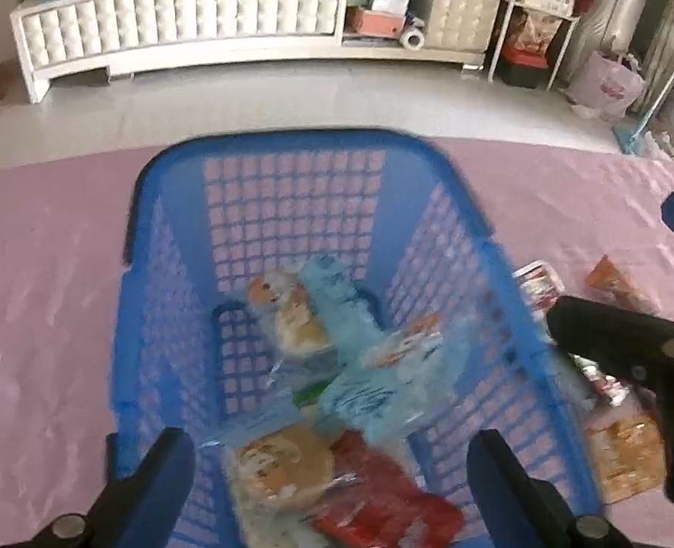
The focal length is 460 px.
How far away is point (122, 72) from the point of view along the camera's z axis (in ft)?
4.506

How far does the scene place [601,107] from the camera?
1.578 m

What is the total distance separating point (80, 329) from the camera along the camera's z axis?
0.303 metres

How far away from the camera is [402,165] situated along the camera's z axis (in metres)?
0.279

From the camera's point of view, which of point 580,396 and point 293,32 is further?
point 293,32

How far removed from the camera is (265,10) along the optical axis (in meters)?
1.345

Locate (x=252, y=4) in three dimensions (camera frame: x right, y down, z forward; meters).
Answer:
(-0.272, -0.898, 1.316)

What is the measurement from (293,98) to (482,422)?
135.4 centimetres

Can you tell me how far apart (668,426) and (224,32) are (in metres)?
1.622

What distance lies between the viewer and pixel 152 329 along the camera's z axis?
0.197 metres

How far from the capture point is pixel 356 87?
1.481 meters

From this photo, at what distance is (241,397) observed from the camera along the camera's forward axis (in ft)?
0.949

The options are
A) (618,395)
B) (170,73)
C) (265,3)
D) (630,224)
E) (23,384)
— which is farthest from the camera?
(170,73)

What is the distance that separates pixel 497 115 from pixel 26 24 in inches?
65.48

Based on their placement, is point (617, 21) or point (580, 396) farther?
point (617, 21)

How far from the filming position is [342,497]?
22.4 centimetres

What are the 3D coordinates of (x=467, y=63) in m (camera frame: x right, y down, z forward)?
(0.518, -0.849, 1.649)

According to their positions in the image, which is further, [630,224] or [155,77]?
[155,77]

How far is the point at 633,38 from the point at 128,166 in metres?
2.126

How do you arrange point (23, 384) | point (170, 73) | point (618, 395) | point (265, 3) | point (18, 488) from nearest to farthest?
point (18, 488), point (23, 384), point (618, 395), point (265, 3), point (170, 73)

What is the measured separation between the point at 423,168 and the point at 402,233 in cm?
5.3

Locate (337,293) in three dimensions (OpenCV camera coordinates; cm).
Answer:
(0.1, 1.3, 30.4)

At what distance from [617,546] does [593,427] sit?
0.283 metres
